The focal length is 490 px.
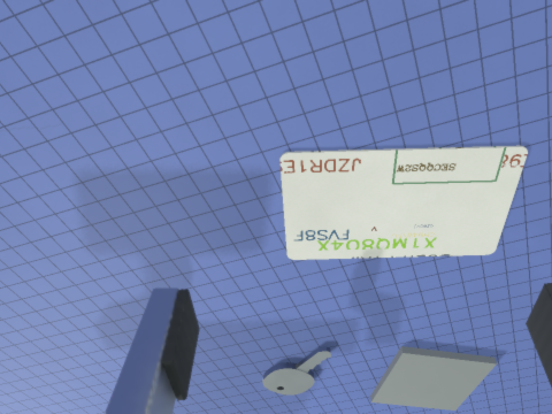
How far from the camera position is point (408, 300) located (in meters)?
0.221

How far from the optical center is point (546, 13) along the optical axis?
0.439 feet

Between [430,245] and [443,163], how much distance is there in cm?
4.1

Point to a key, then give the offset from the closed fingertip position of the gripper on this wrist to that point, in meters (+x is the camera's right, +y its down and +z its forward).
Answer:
(294,374), offset (-0.007, 0.069, 0.165)

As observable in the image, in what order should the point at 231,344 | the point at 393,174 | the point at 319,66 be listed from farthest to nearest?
the point at 231,344, the point at 393,174, the point at 319,66

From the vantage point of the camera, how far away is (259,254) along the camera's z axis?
20.4 centimetres

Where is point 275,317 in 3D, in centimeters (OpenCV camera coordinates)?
(0.0, 5.2, 23.2)

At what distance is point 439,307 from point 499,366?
6.7 centimetres

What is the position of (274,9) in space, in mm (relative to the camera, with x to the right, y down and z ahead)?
(0, -55, 137)

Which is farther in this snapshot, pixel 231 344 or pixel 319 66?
pixel 231 344

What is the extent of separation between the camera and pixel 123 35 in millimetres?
144

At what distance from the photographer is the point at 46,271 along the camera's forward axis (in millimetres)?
215

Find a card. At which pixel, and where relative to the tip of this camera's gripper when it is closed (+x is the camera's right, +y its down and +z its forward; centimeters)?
[398, 201], offset (2.9, -2.1, 8.8)

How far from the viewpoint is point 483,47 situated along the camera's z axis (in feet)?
0.463

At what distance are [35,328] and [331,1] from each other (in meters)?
0.204

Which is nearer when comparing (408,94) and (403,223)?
(408,94)

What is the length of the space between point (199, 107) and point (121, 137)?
3.0cm

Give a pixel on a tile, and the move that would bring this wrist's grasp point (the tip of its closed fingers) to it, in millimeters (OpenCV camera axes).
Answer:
[431,378], offset (67, 73, 164)

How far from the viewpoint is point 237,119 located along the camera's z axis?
161 millimetres

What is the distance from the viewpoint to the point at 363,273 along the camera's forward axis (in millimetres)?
209
